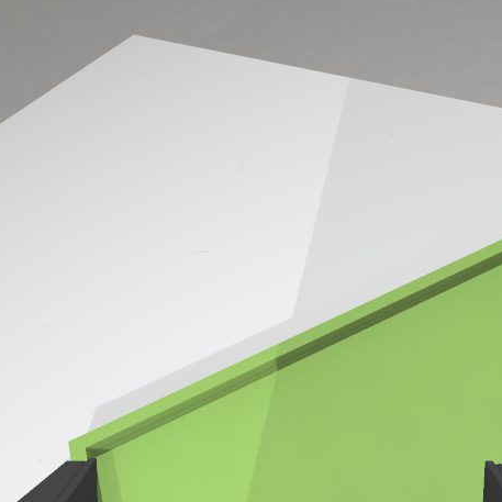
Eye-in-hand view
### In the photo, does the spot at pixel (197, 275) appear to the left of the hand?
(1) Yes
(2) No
1

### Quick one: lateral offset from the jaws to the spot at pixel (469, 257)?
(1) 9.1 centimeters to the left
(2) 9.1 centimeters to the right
2

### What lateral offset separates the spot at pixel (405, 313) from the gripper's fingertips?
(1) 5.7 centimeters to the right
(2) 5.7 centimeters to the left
1

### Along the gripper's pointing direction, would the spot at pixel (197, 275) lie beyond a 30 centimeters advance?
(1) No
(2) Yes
1

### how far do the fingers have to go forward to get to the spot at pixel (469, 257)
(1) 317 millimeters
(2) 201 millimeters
2

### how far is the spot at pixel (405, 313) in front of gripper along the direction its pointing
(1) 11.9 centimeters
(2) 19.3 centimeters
2

